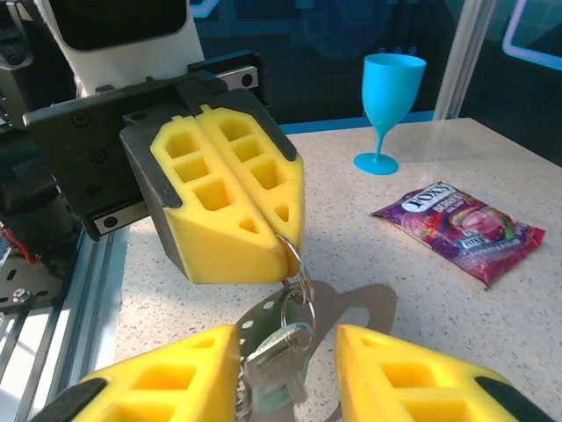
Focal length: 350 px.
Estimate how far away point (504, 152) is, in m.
0.632
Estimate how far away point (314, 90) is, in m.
0.718
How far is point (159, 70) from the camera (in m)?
0.140
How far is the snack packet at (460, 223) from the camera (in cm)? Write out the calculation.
Actual span ≈ 15.2 cm
Edge pixels: (408, 193), (519, 259)
Apparent span = sqrt((519 - 408)^2 + (259 - 193)^2) = 129 px
Distance from the camera = focal length * actual span / apparent span = 350 * 15.2 / 129 = 41.2 cm
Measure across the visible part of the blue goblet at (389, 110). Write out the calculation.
Actual span ≈ 18.3 cm
Edge pixels: (382, 174), (396, 53)
Apparent span = sqrt((396 - 382)^2 + (174 - 53)^2) = 122 px
